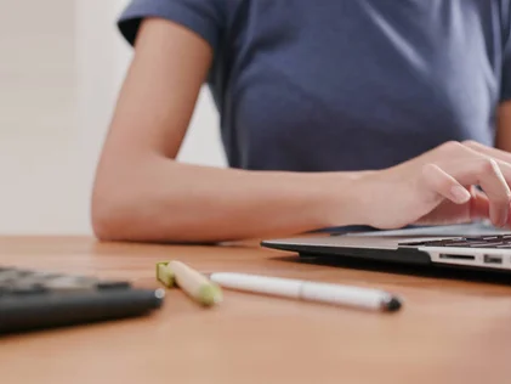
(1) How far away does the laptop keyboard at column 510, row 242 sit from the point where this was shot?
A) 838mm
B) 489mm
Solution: A)
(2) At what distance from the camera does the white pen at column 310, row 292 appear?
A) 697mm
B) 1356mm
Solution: A)
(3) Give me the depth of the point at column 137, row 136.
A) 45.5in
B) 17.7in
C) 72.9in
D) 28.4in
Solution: A)
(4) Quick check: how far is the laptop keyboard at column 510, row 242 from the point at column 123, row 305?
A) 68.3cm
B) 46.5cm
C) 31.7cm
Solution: C)
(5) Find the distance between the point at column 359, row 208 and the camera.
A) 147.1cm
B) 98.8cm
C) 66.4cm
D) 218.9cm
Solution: B)
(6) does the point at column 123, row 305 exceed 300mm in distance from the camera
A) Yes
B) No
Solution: A)
